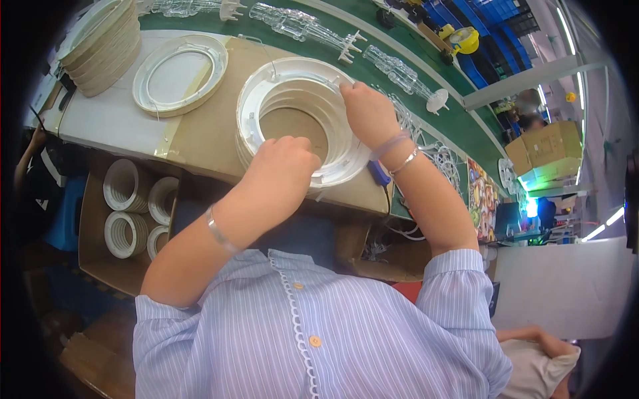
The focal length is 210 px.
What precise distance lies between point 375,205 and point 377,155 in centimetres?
20.3

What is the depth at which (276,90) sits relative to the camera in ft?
1.017

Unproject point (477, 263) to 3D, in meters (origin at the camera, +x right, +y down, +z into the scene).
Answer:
(0.206, 0.086, 0.218)

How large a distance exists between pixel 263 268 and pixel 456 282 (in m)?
0.289

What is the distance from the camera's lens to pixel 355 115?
26.9cm

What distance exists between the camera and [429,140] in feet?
1.989

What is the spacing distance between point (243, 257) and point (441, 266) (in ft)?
1.209

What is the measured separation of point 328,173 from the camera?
0.310 meters

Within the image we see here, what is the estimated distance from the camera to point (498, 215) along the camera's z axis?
786 millimetres

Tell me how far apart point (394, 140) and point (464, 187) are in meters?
0.590

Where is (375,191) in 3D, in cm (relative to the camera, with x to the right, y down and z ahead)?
(11.0, -2.3, 46.6)

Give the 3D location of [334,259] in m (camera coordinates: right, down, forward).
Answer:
(0.018, 0.171, 0.586)

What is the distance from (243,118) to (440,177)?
0.931ft

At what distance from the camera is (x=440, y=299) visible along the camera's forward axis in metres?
0.203

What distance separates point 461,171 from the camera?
644 millimetres

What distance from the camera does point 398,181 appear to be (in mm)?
271

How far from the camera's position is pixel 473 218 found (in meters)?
0.671
